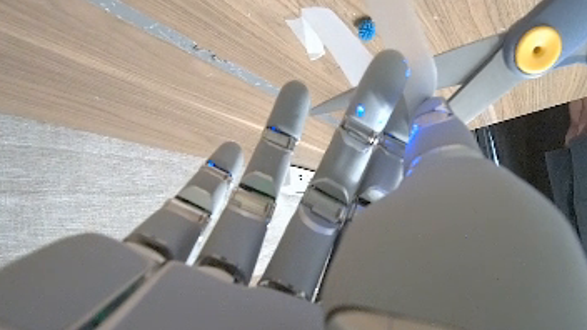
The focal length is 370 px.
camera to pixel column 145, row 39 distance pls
about 39.6 cm
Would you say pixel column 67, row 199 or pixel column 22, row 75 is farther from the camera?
pixel column 67, row 199
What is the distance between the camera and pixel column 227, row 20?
about 38.0 cm
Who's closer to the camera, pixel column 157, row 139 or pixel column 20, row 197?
pixel column 20, row 197
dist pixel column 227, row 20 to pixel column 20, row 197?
about 33.8 cm
